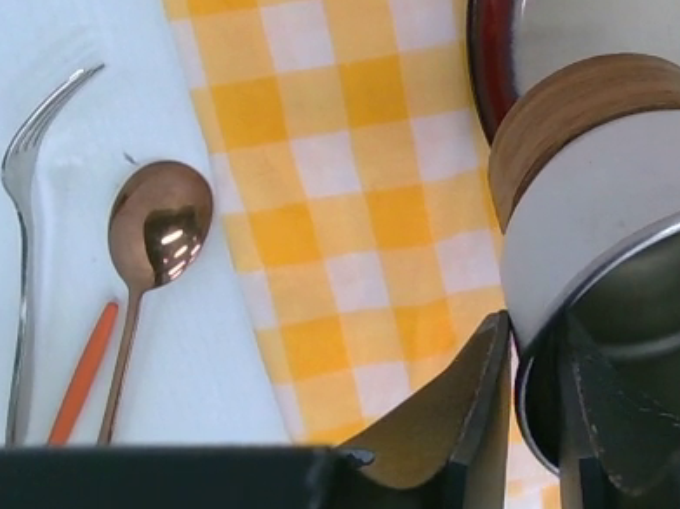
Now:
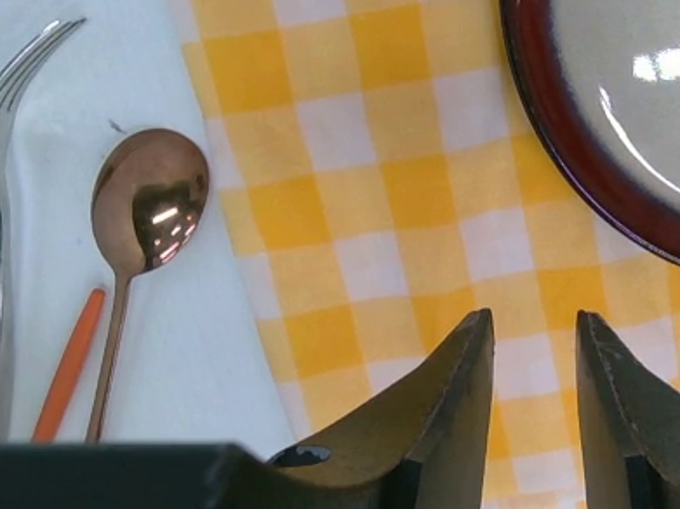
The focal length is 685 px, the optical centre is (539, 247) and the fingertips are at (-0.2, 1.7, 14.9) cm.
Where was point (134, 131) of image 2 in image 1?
[146, 162]
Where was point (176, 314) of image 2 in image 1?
[181, 325]
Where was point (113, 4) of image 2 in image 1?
[129, 51]
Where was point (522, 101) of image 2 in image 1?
[488, 140]
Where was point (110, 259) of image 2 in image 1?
[124, 275]
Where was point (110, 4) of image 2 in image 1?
[126, 51]
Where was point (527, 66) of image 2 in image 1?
[493, 110]
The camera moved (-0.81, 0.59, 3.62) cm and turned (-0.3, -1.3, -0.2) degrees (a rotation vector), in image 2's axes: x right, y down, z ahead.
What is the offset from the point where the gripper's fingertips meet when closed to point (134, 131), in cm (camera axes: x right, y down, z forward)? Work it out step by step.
Match in image 1: (146, 162)
Lens distortion: small
With the camera's turn undone = (146, 162) rotated by (0.3, 1.3, 0.2) degrees = (166, 158)
Disparity in x = 166 - 134 = 32 px
Pixels from centre = 166 - 539 = -373 px
Depth = (focal length × move right - pixels from centre × move ahead) / disparity = (685 × (-0.81) - (-373) × 3.62) / 32 = (-554.85 - (-1350.26)) / 32 = 795.41 / 32 = 24.9 cm
Right of the camera ≈ -14.9 cm
Down from the camera ≈ -4.3 cm
From the fingertips = (right, down, depth) - fingertips = (-14.9, -4.3, 24.9) - (-0.2, 1.7, 14.9) = (-14.7, -6.0, 10.0) cm
Would the fingertips close on that exact spot? no
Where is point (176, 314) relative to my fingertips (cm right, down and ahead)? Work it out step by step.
Match in image 1: (181, 325)
Lens distortion: small
With the camera's turn undone = (181, 325) rotated by (0.3, 1.3, 0.2) degrees = (200, 319)
Disparity in x = 200 - 176 = 24 px
Pixels from centre = 200 - 539 = -339 px
Depth = (focal length × move right - pixels from centre × move ahead) / disparity = (685 × (-0.81) - (-339) × 3.62) / 24 = (-554.85 - (-1227.18)) / 24 = 672.33 / 24 = 28.0 cm
Right of the camera ≈ -15.0 cm
Down from the camera ≈ 2.8 cm
From the fingertips = (right, down, depth) - fingertips = (-15.0, 2.8, 28.0) - (-0.2, 1.7, 14.9) = (-14.8, 1.1, 13.1) cm
Would the fingertips close on that exact spot? no
